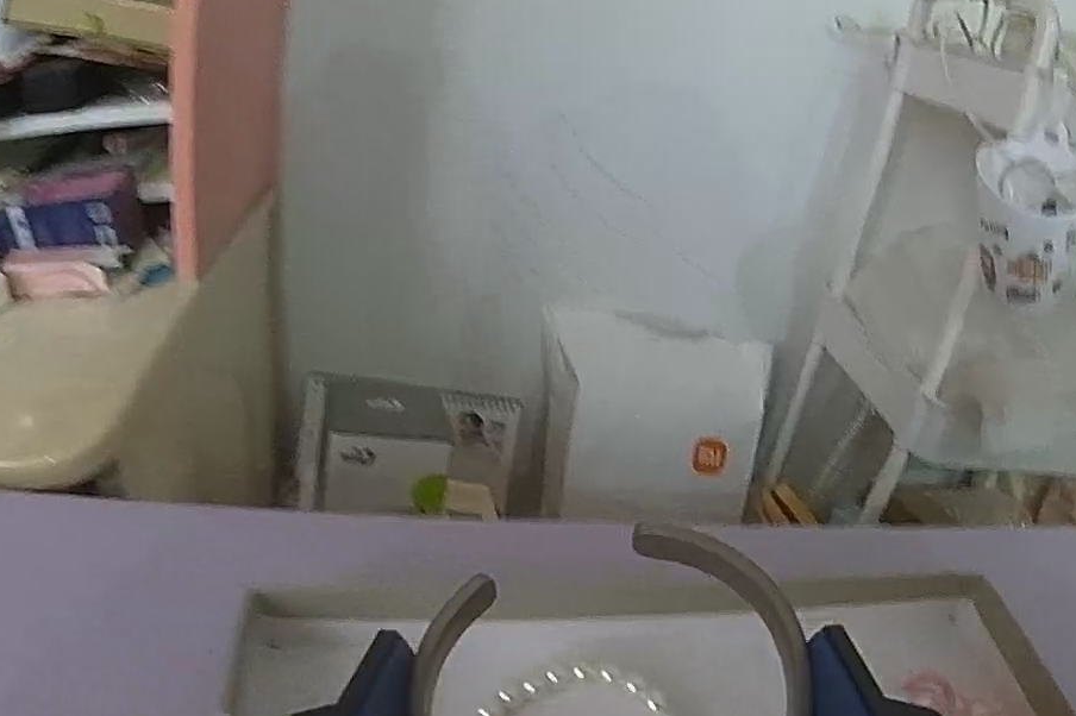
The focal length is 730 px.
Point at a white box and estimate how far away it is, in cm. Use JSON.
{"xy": [658, 408], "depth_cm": 77.5}
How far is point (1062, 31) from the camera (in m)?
0.420
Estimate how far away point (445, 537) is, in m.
0.292
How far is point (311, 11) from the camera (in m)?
0.534
